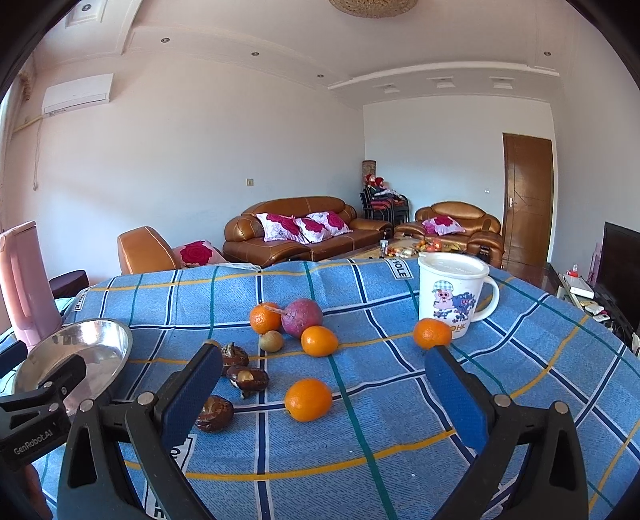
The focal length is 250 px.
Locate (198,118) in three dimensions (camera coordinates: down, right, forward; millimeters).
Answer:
(-1713, -1357, 2019)

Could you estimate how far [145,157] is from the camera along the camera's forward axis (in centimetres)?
173.5

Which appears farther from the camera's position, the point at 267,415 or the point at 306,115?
the point at 306,115

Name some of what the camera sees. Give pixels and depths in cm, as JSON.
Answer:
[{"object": "scattered fruits", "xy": [301, 317], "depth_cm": 29.0}, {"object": "mug", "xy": [452, 294], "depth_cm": 26.3}]

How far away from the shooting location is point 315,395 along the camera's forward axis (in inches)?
7.27

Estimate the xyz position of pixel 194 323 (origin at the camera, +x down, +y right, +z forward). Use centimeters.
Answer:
(7.2, -19.4, 33.0)

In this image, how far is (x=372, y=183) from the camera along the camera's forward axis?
3893 mm

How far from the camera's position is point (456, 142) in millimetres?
3158

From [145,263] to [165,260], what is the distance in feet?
0.389

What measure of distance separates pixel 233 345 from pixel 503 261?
13.938ft

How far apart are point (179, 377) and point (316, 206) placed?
328.2cm

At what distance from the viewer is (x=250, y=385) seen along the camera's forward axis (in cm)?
20.1

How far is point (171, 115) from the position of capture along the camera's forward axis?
1.785 meters

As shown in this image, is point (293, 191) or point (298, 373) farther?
point (293, 191)

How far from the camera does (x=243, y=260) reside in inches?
89.41

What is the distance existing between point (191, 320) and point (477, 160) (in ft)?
13.914

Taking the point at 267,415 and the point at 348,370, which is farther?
the point at 348,370

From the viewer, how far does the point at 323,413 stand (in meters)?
0.182
